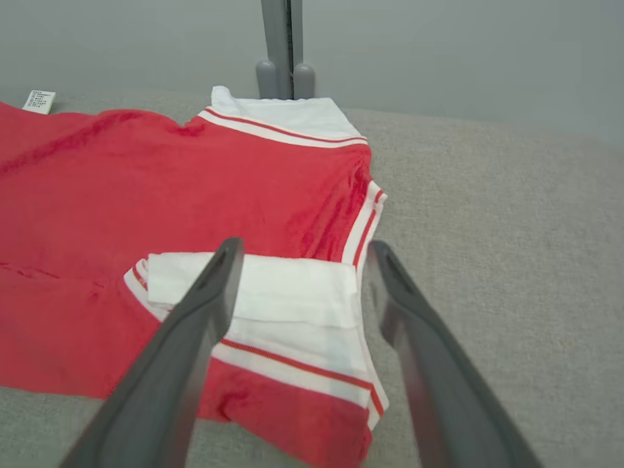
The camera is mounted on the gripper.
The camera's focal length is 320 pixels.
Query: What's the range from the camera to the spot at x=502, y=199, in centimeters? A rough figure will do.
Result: Approx. 25 cm.
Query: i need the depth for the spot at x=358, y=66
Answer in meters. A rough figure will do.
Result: Approx. 0.54 m.
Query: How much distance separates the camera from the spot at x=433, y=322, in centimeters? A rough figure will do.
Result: Approx. 8 cm.
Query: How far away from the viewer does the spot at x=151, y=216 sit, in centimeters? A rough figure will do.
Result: Approx. 24 cm.
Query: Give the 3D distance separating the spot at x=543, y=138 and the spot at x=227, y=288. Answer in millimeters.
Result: Approx. 347 mm.
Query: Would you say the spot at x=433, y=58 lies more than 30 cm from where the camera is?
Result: Yes.
